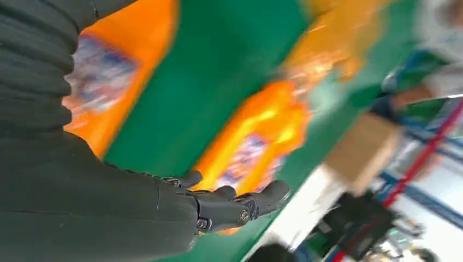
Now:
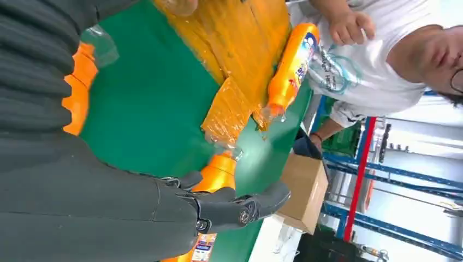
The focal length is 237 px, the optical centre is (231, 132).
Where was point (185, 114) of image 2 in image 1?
[267, 53]
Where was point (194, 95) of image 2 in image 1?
[281, 32]
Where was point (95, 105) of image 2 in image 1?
[182, 31]
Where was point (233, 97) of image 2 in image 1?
[324, 40]
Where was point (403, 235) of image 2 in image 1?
[457, 221]
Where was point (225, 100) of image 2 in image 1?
[314, 43]
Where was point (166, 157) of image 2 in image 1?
[239, 96]
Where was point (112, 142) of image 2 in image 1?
[192, 73]
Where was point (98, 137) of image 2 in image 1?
[180, 66]
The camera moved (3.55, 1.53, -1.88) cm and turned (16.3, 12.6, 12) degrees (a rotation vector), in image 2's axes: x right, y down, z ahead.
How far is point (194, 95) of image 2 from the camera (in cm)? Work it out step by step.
Same point in image 1: (281, 32)
Lens distortion: small
Corrected for the turn = (281, 32) rotated by (-16.3, -12.6, -12) degrees = (213, 103)
Parallax in x = 213 − 194 = 19 px
Pixels from centre = 213 − 231 = -18 px
Depth = (focal length × move right − pixels from centre × move ahead) ÷ parallax = (237 × 3.55 − (-18) × (-1.88)) ÷ 19 = (841.35 − 33.84) ÷ 19 = 807.51 ÷ 19 = 42.5 cm
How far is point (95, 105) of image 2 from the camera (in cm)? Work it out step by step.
Same point in image 1: (182, 31)
Lens distortion: small
Corrected for the turn = (182, 31) rotated by (-16.3, -12.6, -12) degrees = (116, 116)
Parallax in x = 116 − 95 = 21 px
Pixels from centre = 116 − 231 = -115 px
Depth = (focal length × move right − pixels from centre × move ahead) ÷ parallax = (237 × 3.55 − (-115) × (-1.88)) ÷ 21 = (841.35 − 216.2) ÷ 21 = 625.15 ÷ 21 = 29.8 cm
